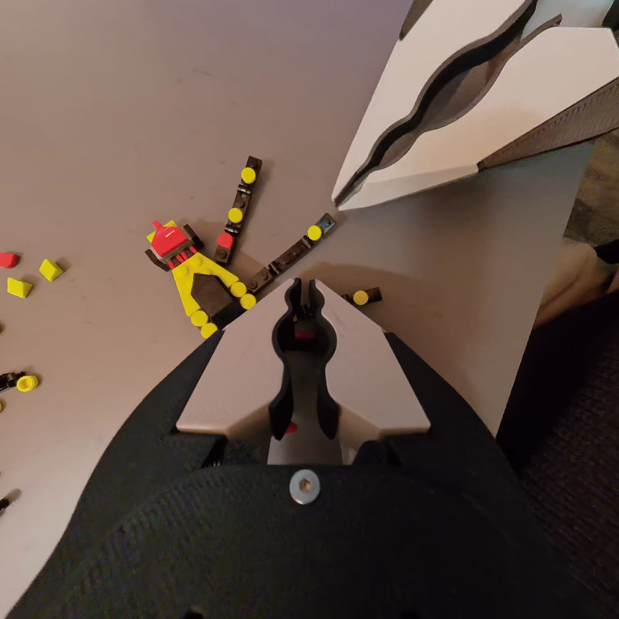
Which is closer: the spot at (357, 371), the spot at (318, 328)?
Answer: The spot at (357, 371).
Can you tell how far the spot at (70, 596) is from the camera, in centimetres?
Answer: Approximately 3.8 centimeters.
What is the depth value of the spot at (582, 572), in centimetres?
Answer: Approximately 11.7 centimeters.
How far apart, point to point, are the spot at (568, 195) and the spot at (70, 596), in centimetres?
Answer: Approximately 29.5 centimeters.
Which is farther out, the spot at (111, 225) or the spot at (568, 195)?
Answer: The spot at (568, 195).
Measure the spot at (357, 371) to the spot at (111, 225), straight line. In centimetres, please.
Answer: Approximately 16.1 centimeters.
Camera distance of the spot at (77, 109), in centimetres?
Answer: Approximately 15.5 centimeters.
